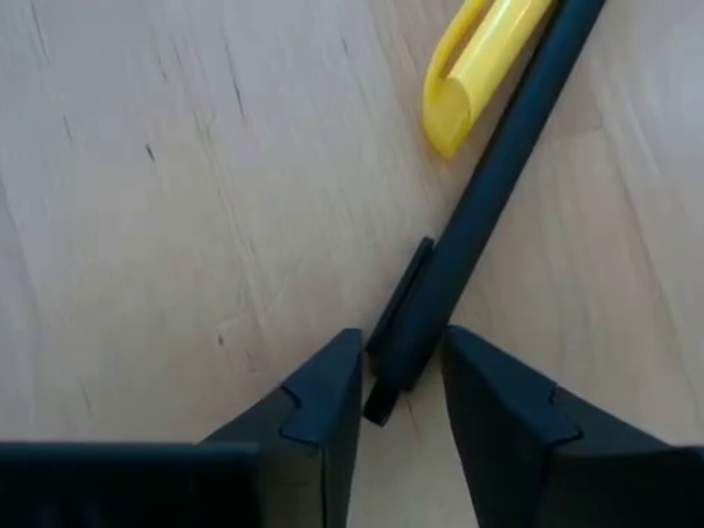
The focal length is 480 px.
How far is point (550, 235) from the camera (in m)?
0.108
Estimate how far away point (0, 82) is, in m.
0.108
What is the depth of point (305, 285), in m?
0.106
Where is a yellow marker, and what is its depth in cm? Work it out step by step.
Pixel: (475, 66)
Edges: (440, 40), (501, 80)
Size in pixels = sqrt((501 - 440)**2 + (80 - 40)**2) = 73 px
Actual size ~ 1.6 cm
Depth = focal length * actual size / size in pixels = 480 * 1.6 / 73 = 10.5 cm
